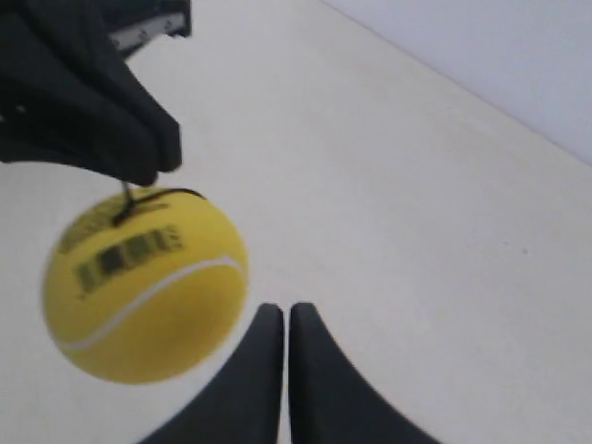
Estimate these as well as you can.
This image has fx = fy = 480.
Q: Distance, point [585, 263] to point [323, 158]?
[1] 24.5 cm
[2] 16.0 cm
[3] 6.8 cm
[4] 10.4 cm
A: 1
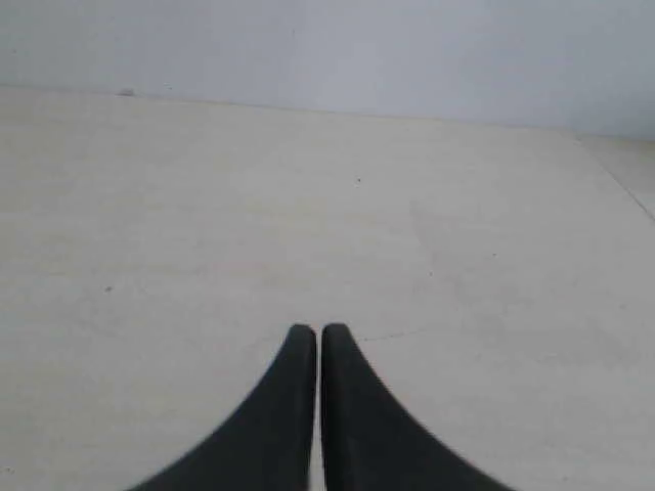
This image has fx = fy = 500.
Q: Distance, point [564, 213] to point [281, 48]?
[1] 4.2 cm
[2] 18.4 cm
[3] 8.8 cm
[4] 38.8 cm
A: 4
